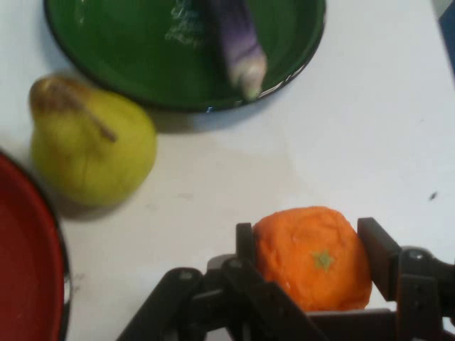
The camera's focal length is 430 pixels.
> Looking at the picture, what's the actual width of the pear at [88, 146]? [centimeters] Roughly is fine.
The width across the pear at [88, 146] works out to 7 centimeters.
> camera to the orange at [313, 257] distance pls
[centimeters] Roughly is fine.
The z-distance from the camera to the orange at [313, 257] is 16 centimeters.
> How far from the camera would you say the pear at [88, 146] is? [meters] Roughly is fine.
Relative to the camera, the pear at [88, 146] sits at a depth of 0.24 meters.
